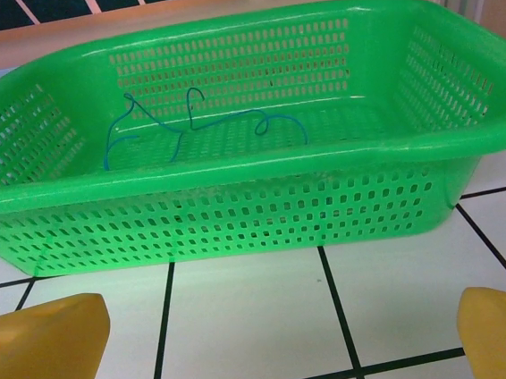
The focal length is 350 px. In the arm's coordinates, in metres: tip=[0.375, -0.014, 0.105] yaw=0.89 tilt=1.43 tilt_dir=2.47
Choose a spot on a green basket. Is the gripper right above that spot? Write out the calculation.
Green basket: pixel (402, 91)
Where the gripper would land: below the picture
Error right in the picture ~ 0.111 m
Error up in the picture ~ 0.254 m
Picture right, in the arm's axes = (cos(yaw), sin(yaw)) = (cos(0.89), sin(0.89)) = (0.629, 0.777)
Picture up, in the arm's axes = (-sin(yaw), cos(yaw)) = (-0.777, 0.629)
Move = error right * picture right + error up * picture up = 0.111 * (0.629, 0.777) + 0.254 * (-0.777, 0.629) = (-0.128, 0.246) m
Goal = tip + move = (0.375, -0.014) + (-0.128, 0.246) = (0.247, 0.232) m
Length of the move = sqrt((-0.128)**2 + 0.246**2) = 0.277 m
Lined up (within 0.02 m)? 0.277 >= 0.02, so no
